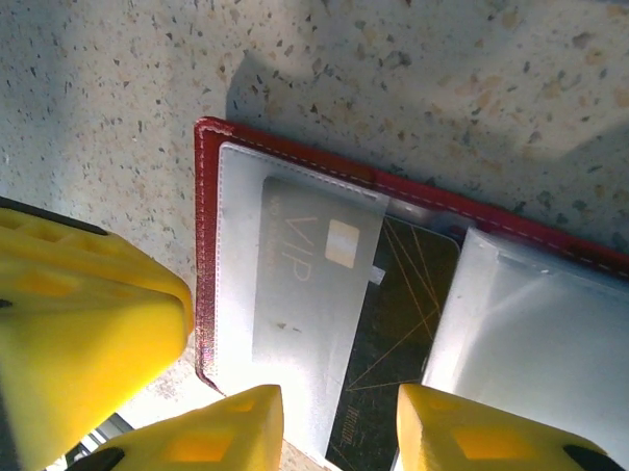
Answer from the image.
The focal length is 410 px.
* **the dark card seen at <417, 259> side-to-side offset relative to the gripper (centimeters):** right by 1.7
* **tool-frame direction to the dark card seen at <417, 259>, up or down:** up
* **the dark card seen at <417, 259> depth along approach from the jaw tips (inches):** 0.5
